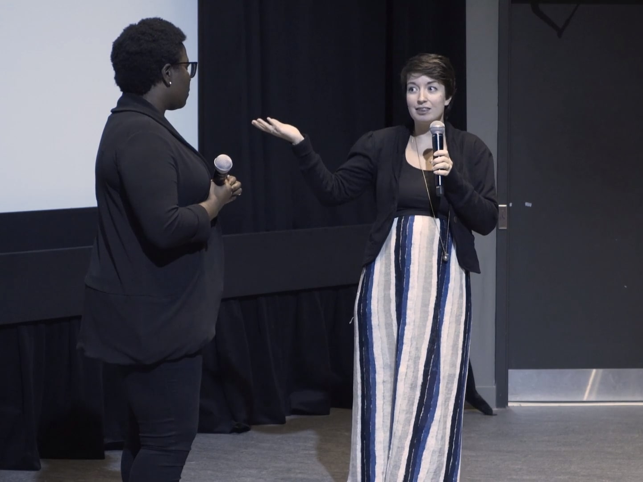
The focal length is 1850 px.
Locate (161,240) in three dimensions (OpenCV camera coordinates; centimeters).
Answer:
(-35, 0, 402)

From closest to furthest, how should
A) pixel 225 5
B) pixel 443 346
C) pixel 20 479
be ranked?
pixel 443 346 < pixel 20 479 < pixel 225 5

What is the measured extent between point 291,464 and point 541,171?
244 cm

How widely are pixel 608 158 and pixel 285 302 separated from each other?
172 cm

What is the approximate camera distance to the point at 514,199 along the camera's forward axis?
8770mm

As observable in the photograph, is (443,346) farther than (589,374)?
No

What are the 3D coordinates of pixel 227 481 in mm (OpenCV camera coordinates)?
(-329, 843, 6490)

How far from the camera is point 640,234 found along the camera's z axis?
347 inches

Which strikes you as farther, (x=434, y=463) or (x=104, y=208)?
(x=434, y=463)

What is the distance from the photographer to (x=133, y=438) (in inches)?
180

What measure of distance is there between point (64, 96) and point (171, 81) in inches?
113

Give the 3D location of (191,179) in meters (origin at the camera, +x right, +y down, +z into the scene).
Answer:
(-0.30, -0.14, 4.25)

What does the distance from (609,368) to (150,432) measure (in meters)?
4.95

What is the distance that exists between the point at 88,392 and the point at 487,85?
2486 millimetres

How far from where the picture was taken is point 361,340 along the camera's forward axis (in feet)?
17.9

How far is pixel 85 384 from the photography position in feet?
23.0

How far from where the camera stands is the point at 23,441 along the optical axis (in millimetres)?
6690

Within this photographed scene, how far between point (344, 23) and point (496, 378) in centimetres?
179

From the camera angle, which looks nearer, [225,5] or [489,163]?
[489,163]

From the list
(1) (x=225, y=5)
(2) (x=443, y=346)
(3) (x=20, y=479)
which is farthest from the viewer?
(1) (x=225, y=5)

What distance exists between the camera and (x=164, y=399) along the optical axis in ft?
13.9

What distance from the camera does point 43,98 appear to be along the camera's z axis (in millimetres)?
7014

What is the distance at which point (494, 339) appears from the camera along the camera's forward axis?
8.58 metres
